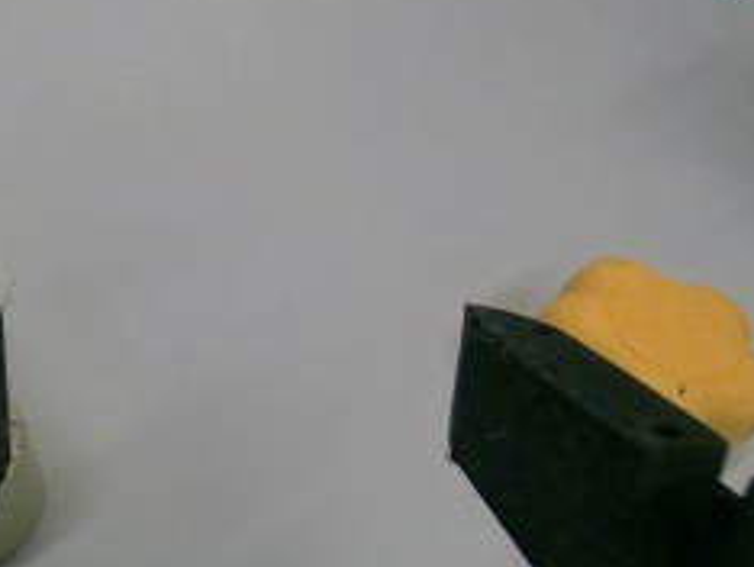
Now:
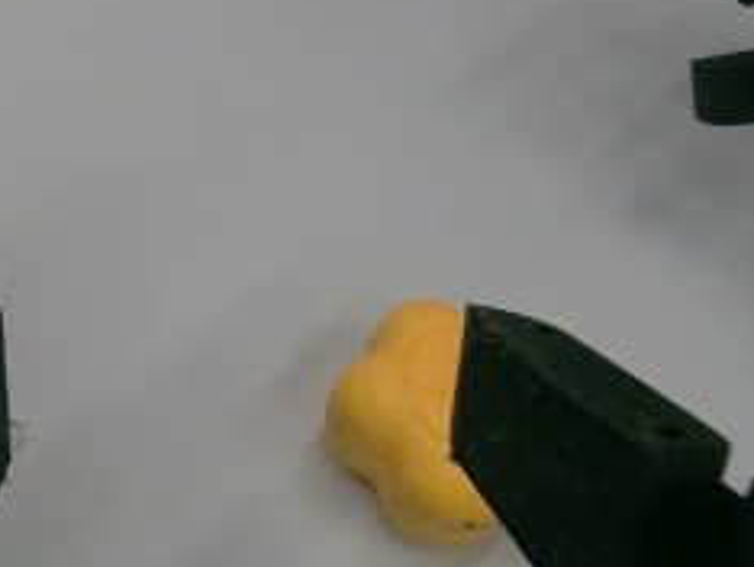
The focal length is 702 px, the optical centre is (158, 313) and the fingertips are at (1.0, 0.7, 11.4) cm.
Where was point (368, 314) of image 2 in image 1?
[547, 279]
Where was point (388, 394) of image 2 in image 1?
[592, 322]
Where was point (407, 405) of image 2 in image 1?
[612, 332]
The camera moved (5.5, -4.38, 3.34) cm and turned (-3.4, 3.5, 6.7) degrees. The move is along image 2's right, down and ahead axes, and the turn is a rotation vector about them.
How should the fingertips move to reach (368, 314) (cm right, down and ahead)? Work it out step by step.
In image 1: (547, 279)
Lens distortion: small
Corrected for the turn = (547, 279) rotated by (3.4, -3.5, -6.7) degrees = (486, 197)
Shift in x = 486 − 368 = 118 px
Pixels from centre = 486 − 158 = 328 px
Depth = (focal length × move right − pixels from centre × move ahead) / shift = (702 × 5.5 − 328 × 3.34) / 118 = (3861 − 1095.52) / 118 = 2765.48 / 118 = 23.4 cm
Right of the camera = (x − centre x) × depth / focal length = (368 − 158) × 23.4 / 702 = 7.0 cm
Down from the camera = (y − centre y) × depth / focal length = (314 − 313) × 23.4 / 702 = 0.0 cm
Offset = (right, down, depth) − fingertips = (7.0, 0.0, 23.4) − (1.0, 0.7, 11.4) = (6.0, -0.7, 12.0) cm
Between the fingers? no
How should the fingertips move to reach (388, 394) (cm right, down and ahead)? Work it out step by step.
In image 1: (592, 322)
Lens distortion: small
Corrected for the turn = (592, 322) rotated by (3.4, -3.5, -6.7) degrees = (532, 234)
Shift in y = 234 − 394 = -160 px
Pixels from centre = 234 − 313 = -79 px
Depth = (focal length × move down − pixels from centre × move ahead) / shift = (702 × (-4.38) − (-79) × 3.34) / (-160) = (-3074.76 − (-263.86)) / (-160) = -2810.9 / (-160) = 17.6 cm
Right of the camera = (x − centre x) × depth / focal length = (388 − 158) × 17.6 / 702 = 5.8 cm
Down from the camera = (y − centre y) × depth / focal length = (394 − 313) × 17.6 / 702 = 2.0 cm
Offset = (right, down, depth) − fingertips = (5.8, 2.0, 17.6) − (1.0, 0.7, 11.4) = (4.8, 1.3, 6.2) cm
Between the fingers? no
